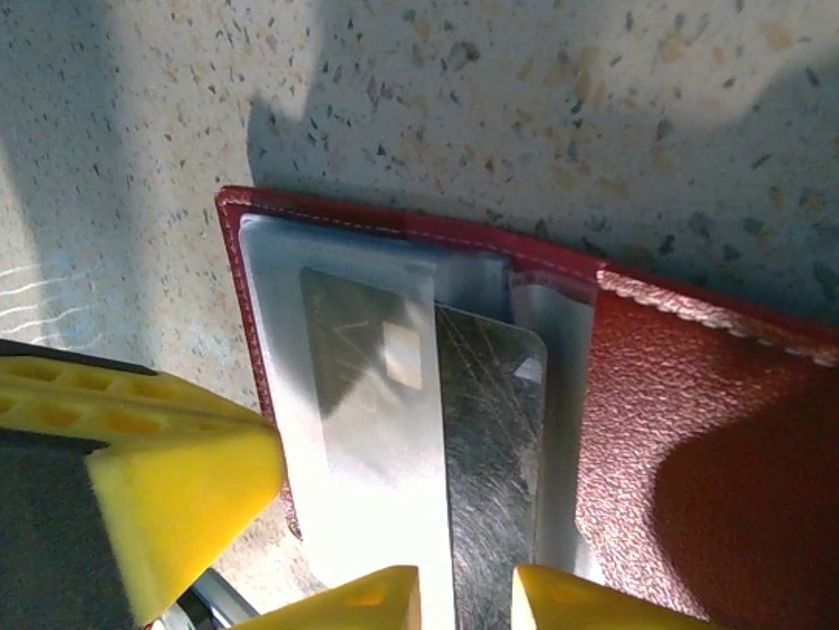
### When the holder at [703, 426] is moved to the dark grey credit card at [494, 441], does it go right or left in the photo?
Left

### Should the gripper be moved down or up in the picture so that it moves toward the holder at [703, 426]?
Up

